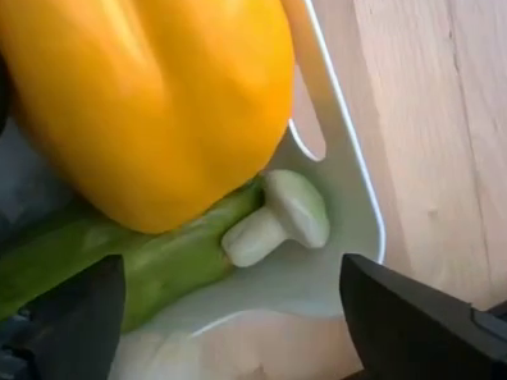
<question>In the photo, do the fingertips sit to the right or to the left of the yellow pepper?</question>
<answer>Right.</answer>
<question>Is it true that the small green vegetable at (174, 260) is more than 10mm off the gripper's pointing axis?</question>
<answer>Yes.</answer>
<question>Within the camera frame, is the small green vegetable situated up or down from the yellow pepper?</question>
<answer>Down.</answer>
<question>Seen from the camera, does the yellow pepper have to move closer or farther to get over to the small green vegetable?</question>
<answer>Farther.</answer>
